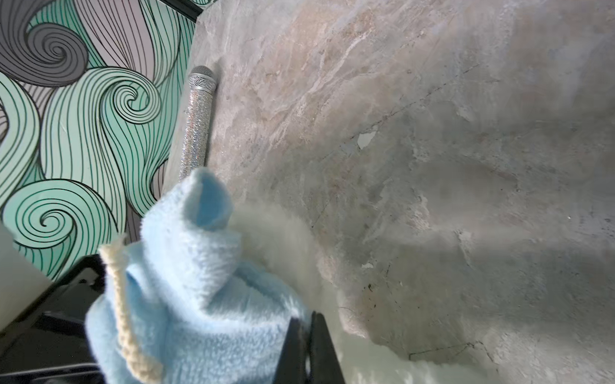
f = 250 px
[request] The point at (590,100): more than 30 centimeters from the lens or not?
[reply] no
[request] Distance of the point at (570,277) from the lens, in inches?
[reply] 5.6 inches
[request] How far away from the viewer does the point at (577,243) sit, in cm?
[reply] 14.2 centimeters
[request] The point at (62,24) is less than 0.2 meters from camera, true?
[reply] no
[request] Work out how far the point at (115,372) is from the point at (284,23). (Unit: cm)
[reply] 40.5 centimeters
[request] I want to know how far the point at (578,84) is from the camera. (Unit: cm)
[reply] 14.9 centimeters
